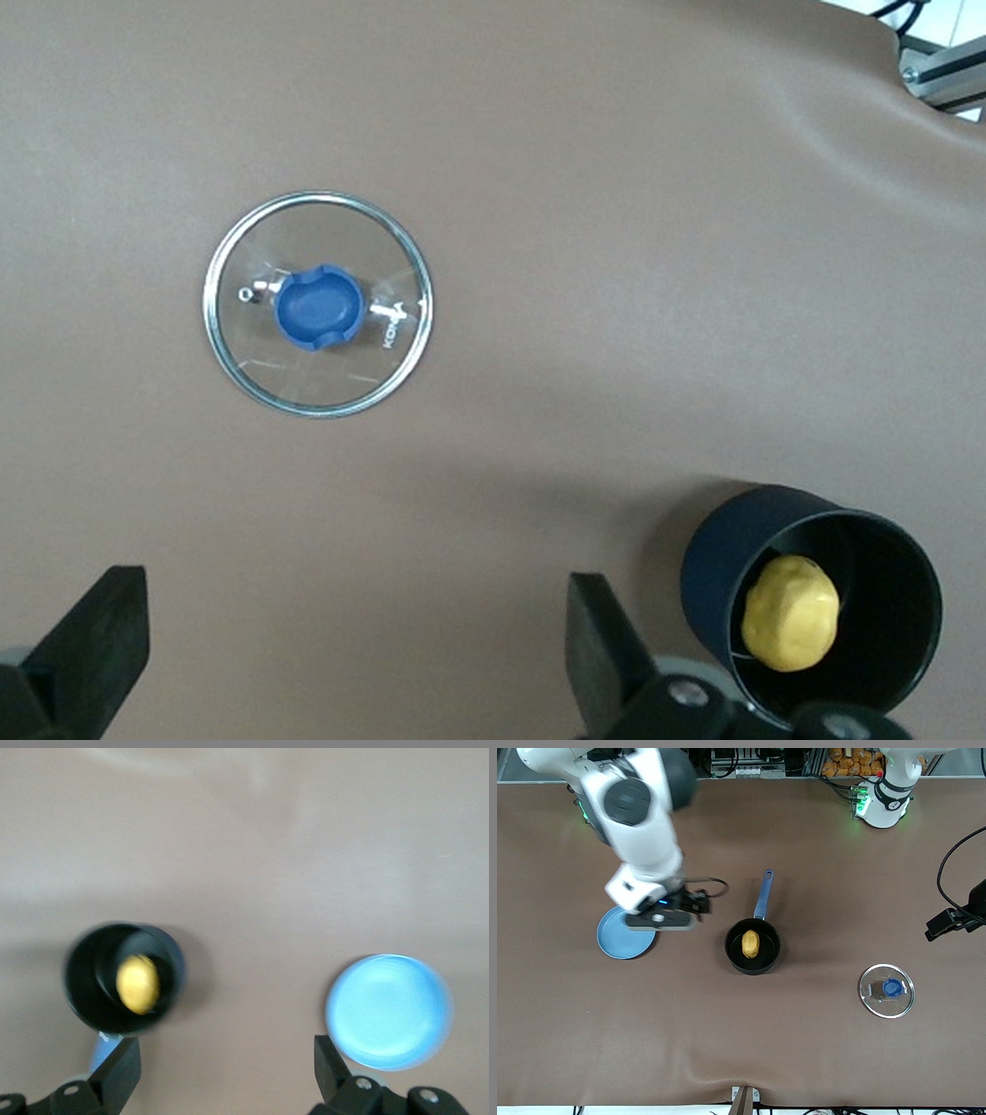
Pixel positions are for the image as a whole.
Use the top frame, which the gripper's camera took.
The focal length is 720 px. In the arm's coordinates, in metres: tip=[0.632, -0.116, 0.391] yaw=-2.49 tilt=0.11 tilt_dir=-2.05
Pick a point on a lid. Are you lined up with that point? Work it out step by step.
Lid: pixel (359, 378)
Where the gripper would land: (341, 403)
Gap right in the picture ≈ 0.015 m
Gap up in the picture ≈ 0.019 m
Picture right, in the arm's axes = (cos(yaw), sin(yaw)) = (cos(-2.49), sin(-2.49)) = (-0.795, -0.606)
Picture up, in the arm's axes = (-sin(yaw), cos(yaw)) = (0.606, -0.795)
Move = gap right × picture right + gap up × picture up = 0.015 × (-0.795, -0.606) + 0.019 × (0.606, -0.795) = (0.000, -0.024) m
Target = tip + move = (0.632, -0.116) + (0.000, -0.024) = (0.632, -0.140) m
Distance to move = √(0.000² + (-0.024)²) = 0.024 m
Lined up (within 0.02 m)? 0.024 ≥ 0.02, so no
